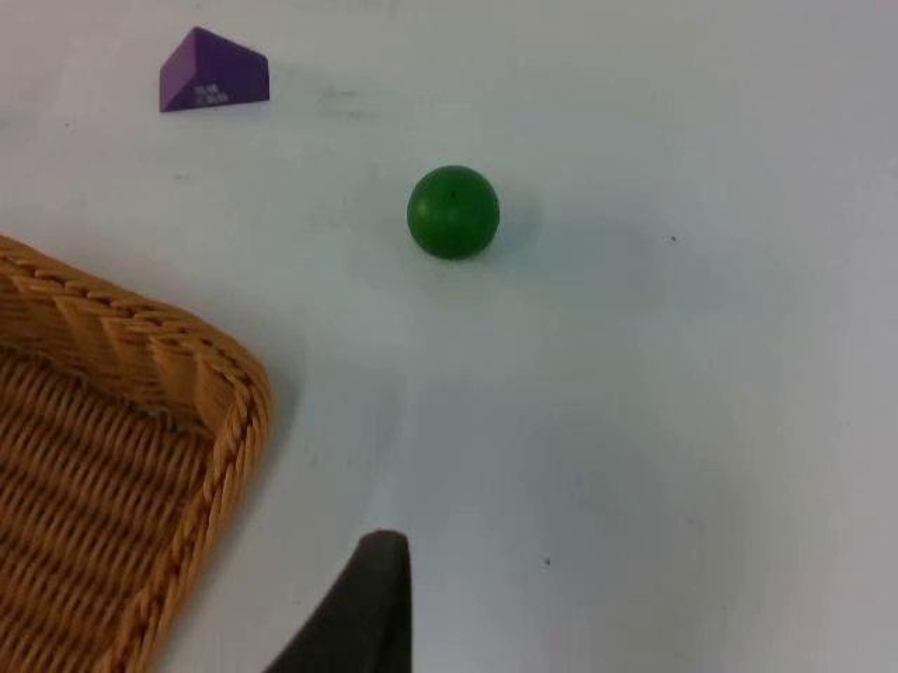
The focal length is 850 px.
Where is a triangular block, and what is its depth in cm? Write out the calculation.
Location: (212, 69)
Opposite edges: (160, 69), (268, 69)
Span in the image = 268 - 160 = 108 px
Physical span: about 5.8 cm
Distance from the camera = focal length * physical span / span in the image = 850 * 5.8 / 108 = 45.6 cm
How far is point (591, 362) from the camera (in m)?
0.400
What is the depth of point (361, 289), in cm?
41.9
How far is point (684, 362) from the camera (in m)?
0.397
